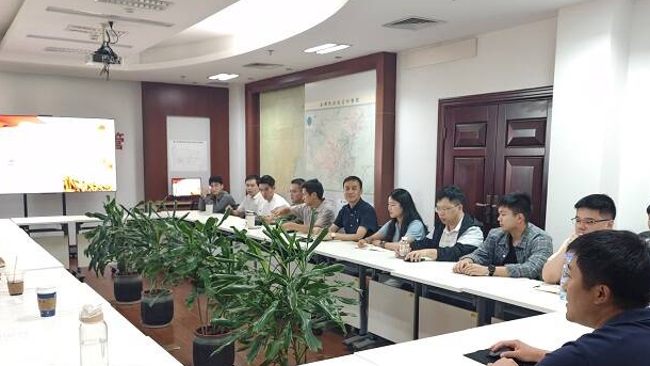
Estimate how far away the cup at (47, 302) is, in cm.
264.4
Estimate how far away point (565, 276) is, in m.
2.995
